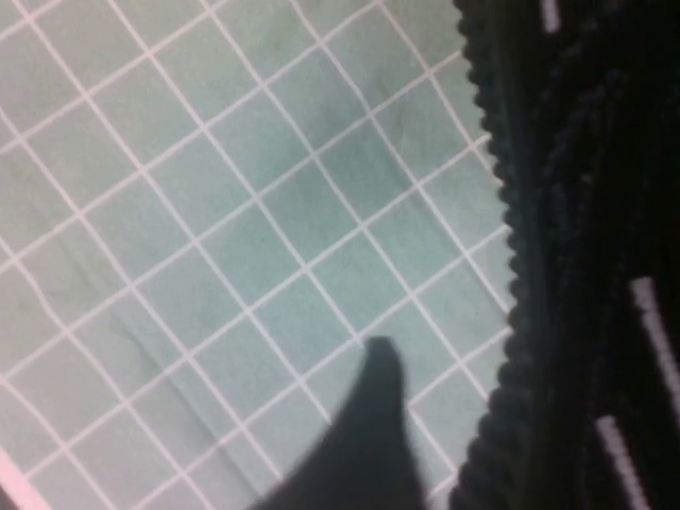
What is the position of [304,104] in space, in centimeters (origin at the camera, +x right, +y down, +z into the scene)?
(-1.9, -9.3, 36.5)

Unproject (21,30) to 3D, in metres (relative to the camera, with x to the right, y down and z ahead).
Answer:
(-0.169, -0.128, 0.348)

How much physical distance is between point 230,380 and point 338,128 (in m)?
0.155

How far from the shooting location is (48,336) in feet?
1.152

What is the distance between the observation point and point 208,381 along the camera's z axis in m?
0.359

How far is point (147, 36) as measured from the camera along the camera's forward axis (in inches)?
13.98

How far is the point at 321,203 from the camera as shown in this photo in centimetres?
36.6

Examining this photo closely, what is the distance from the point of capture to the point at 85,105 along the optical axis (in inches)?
13.86

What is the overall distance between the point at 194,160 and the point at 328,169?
0.075 meters

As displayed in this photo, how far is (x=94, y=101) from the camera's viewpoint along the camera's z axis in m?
0.352

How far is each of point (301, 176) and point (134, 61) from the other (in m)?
0.110

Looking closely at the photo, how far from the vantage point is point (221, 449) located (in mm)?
360

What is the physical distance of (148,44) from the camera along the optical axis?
355 millimetres

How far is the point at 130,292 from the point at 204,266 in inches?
1.67

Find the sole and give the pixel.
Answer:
(532,266)
